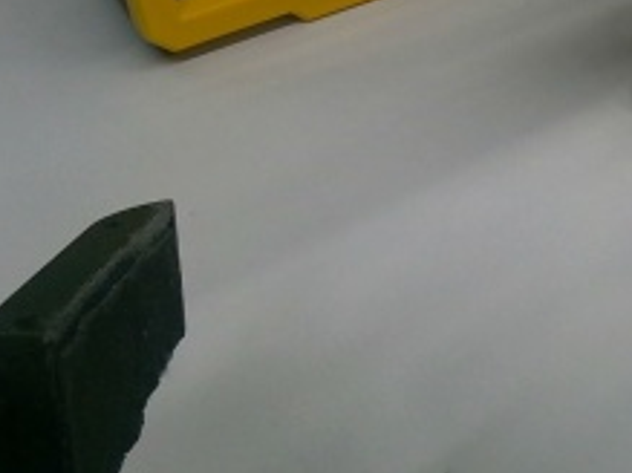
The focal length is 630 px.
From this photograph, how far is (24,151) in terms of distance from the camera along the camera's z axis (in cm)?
26.2

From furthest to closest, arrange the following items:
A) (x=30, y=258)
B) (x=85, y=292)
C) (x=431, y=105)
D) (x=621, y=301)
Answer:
(x=431, y=105) → (x=30, y=258) → (x=621, y=301) → (x=85, y=292)

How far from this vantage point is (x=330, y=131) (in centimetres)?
26.2

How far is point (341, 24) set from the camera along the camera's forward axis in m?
0.31

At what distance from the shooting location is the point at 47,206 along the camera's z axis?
0.802ft

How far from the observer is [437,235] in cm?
22.7

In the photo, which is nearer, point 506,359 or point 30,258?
point 506,359

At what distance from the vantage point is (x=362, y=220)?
23.3cm

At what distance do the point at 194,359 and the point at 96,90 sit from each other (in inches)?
5.66

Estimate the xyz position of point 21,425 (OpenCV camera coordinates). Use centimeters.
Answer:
(-3.1, 2.0, 7.1)

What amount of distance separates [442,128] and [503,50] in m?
0.06

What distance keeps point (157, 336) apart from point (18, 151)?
203 mm

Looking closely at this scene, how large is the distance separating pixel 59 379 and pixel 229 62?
0.24 meters

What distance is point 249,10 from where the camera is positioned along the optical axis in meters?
0.29

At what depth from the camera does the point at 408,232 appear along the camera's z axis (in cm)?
22.8

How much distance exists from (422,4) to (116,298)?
0.918 ft

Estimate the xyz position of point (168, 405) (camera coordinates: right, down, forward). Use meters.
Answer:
(-0.043, 0.050, 0.195)

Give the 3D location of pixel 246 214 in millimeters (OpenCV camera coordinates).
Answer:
(-25, -8, 237)

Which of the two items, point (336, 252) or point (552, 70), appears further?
point (552, 70)

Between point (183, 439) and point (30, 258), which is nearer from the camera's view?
point (183, 439)

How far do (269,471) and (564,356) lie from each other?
9.7 centimetres

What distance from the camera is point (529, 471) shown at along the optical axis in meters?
0.18

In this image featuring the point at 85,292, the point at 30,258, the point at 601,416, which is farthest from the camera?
the point at 30,258
